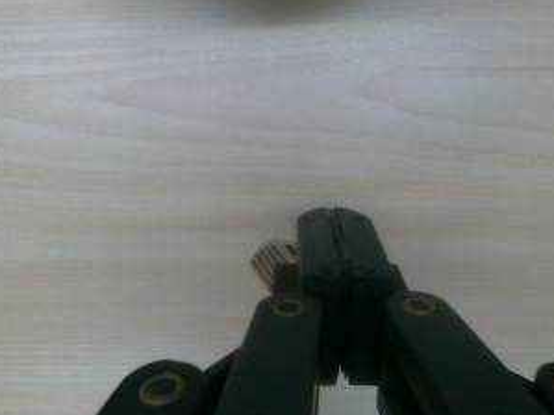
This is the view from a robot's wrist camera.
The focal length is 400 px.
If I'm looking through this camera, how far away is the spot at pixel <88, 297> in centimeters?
16.4 centimetres
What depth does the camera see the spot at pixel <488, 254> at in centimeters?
14.6 centimetres
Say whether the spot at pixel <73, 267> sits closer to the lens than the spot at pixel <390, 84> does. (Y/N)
N
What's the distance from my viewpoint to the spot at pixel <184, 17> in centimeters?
14.5 centimetres
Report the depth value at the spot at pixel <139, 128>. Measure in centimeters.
15.2 centimetres
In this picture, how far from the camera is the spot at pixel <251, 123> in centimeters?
14.8 centimetres
